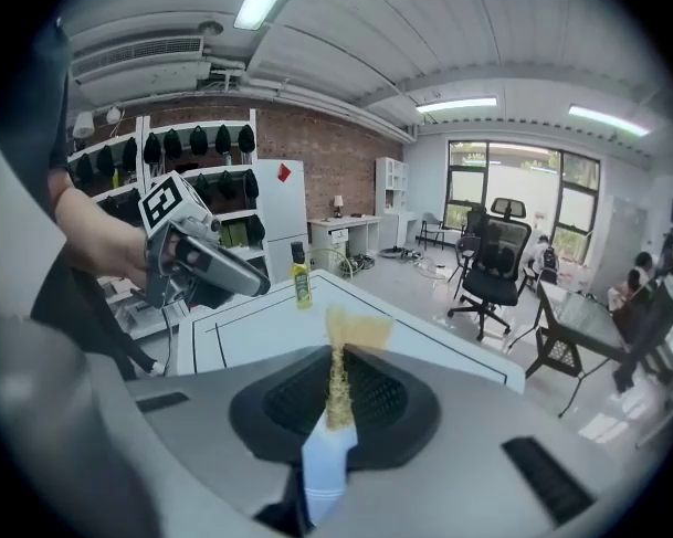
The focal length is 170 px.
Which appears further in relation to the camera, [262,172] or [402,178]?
[402,178]

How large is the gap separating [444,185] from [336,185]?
103.08 inches

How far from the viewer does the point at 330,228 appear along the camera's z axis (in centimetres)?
230.0

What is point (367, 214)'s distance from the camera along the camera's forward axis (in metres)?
3.496

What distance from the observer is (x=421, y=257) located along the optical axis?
113.27 inches

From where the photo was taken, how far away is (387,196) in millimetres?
3506

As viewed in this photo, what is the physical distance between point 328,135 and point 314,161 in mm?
565

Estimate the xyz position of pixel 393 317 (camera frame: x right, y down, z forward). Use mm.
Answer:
(168, 143, 464)

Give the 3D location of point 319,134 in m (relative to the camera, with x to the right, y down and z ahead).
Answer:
(-0.271, -2.172, 2.222)

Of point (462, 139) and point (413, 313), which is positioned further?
point (462, 139)

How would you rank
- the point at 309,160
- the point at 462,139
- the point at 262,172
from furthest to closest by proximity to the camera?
1. the point at 462,139
2. the point at 309,160
3. the point at 262,172

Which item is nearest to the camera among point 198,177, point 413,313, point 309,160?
point 198,177

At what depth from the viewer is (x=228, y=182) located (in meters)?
1.211

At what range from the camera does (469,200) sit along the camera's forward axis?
3.144 m

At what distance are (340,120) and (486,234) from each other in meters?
2.877

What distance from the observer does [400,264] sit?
8.997ft

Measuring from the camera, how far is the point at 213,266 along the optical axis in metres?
0.156

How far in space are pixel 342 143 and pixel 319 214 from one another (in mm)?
1382

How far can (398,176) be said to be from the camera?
3327 millimetres

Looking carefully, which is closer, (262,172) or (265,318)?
(265,318)

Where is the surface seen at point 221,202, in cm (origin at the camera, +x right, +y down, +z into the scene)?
(-133.2, -75.9, 162.1)

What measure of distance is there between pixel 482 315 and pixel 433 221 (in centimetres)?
280.4

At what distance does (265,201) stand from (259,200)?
113mm
